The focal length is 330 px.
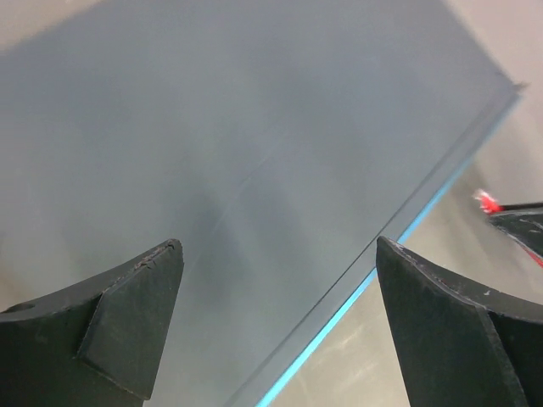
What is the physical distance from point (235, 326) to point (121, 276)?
13.9 centimetres

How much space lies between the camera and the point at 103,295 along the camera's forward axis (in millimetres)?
85

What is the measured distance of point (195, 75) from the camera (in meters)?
0.25

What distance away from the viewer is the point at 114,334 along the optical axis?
90mm

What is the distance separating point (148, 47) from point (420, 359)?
25.6cm

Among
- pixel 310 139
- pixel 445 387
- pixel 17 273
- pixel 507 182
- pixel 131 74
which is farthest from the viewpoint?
pixel 507 182

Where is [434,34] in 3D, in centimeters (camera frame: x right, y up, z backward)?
(15.9, 17.0, -32.7)

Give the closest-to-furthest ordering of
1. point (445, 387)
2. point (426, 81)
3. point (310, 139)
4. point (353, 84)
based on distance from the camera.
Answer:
point (445, 387) < point (310, 139) < point (353, 84) < point (426, 81)

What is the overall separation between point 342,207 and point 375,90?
0.374 ft

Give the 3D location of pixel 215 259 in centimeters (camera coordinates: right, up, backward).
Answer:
(-4.2, -3.8, -22.8)

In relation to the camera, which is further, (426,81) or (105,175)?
(426,81)

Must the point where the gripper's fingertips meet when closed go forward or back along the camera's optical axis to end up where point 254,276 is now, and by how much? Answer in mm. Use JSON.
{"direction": "forward", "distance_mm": 84}

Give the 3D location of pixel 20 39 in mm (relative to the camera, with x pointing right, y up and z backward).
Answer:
(-201, 130, -258)

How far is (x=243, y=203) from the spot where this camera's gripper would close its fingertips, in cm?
9.7

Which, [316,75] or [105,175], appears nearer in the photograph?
[105,175]

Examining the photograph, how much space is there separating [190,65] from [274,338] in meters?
0.21

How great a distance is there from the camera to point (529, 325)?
0.06 metres

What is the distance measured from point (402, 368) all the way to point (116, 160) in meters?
0.20

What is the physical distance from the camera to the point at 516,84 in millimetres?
347

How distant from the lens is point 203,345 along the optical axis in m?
0.21

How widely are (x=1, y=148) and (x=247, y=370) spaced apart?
211 millimetres

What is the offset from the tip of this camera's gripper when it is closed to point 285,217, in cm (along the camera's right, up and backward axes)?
(0.6, 0.9, -9.8)

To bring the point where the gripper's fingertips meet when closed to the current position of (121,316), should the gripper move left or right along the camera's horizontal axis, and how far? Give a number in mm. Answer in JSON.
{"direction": "left", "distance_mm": 45}

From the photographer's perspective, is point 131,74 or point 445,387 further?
point 131,74

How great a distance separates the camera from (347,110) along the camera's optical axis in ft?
0.92

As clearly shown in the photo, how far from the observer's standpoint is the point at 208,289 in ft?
0.73

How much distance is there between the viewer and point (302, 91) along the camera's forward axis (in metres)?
0.27
